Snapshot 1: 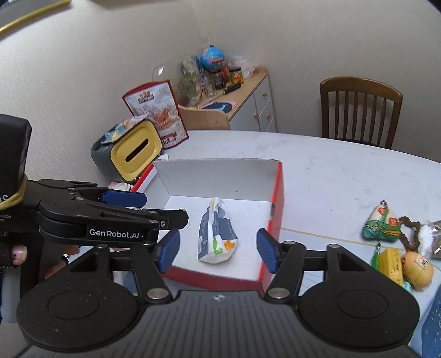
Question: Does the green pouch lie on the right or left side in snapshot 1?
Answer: right

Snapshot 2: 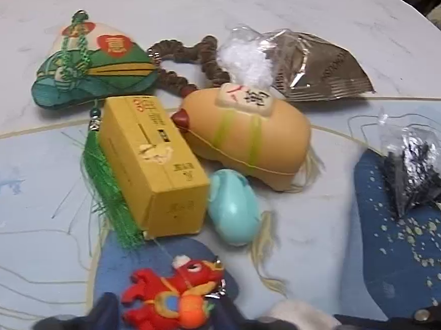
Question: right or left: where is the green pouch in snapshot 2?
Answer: left

